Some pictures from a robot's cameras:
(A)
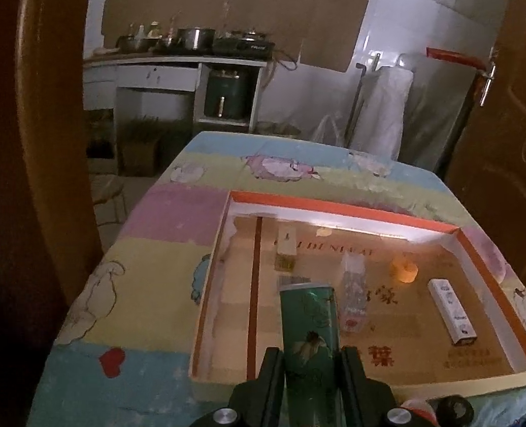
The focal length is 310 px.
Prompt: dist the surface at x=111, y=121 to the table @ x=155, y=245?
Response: 176.8 cm

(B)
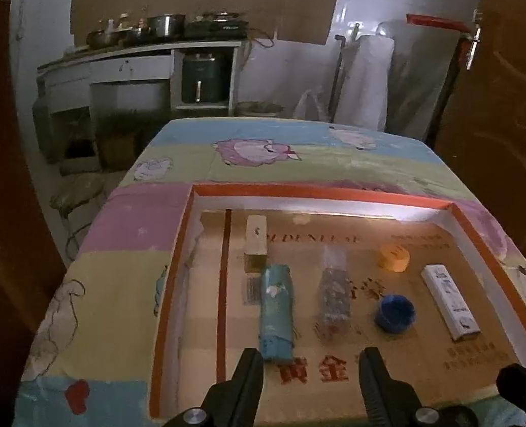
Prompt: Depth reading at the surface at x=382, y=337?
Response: 20.7 cm

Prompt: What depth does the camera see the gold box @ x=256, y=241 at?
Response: 25.9 cm

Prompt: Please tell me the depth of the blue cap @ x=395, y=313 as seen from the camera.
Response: 21.2 cm

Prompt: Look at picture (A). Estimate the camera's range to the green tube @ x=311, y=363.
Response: 10.8 cm

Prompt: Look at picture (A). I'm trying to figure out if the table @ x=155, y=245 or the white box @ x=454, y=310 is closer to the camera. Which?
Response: the white box

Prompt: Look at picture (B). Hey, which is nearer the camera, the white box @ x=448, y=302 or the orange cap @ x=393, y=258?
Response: the white box

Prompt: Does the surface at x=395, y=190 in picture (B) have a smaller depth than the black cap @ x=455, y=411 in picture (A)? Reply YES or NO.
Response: NO

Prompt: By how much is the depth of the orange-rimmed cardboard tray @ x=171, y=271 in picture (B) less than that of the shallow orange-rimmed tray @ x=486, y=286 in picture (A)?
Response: 6.2 cm

